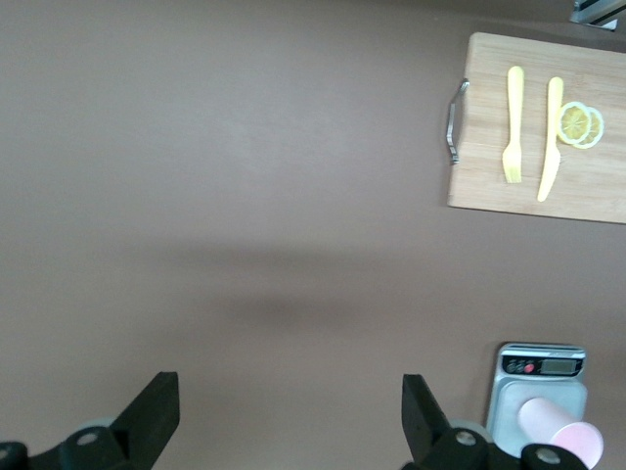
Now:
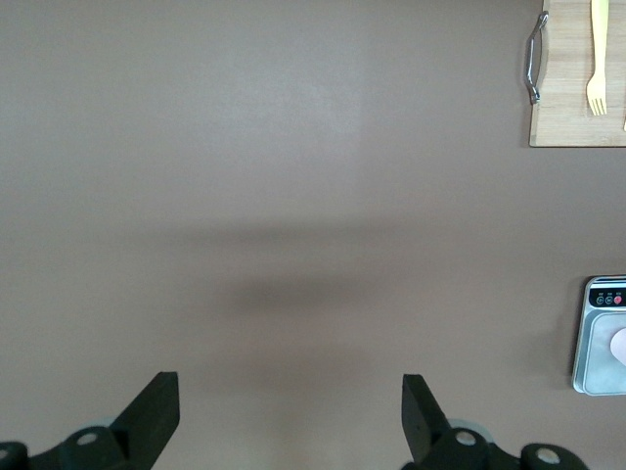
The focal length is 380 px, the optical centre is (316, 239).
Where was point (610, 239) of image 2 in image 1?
[524, 305]
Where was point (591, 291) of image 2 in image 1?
[503, 357]
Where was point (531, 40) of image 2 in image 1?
[452, 104]
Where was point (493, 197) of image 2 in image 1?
[409, 252]
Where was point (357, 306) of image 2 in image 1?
[261, 354]
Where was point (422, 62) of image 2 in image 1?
[343, 112]
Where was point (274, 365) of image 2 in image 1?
hidden
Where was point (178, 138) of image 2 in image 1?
[83, 160]
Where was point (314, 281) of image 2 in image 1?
[217, 323]
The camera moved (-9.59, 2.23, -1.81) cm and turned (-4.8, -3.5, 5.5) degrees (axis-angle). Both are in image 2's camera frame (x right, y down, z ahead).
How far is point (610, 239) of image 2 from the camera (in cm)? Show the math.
Same point in image 1: (524, 305)
Lens distortion: small
Without the rotation = (524, 305) rotated by (4.8, 3.5, -5.5) degrees = (557, 253)
Disparity in x = 557 - 610 = -53 px
Pixels from centre = 557 - 316 = 241 px
Depth = (focal length * move right - pixels from centre * move ahead) / disparity = (380 * (-9.59) - 241 * (-1.81)) / (-53) = (-3644.2 - (-436.21)) / (-53) = -3207.99 / (-53) = 60.5 cm
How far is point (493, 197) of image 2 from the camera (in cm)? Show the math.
Same point in image 1: (409, 252)
Lens distortion: small
Without the rotation = (409, 252) rotated by (4.8, 3.5, -5.5) degrees = (433, 210)
Disparity in x = 433 - 493 = -60 px
Pixels from centre = 433 - 316 = 117 px
Depth = (focal length * move right - pixels from centre * move ahead) / disparity = (380 * (-9.59) - 117 * (-1.81)) / (-60) = (-3644.2 - (-211.77)) / (-60) = -3432.43 / (-60) = 57.2 cm
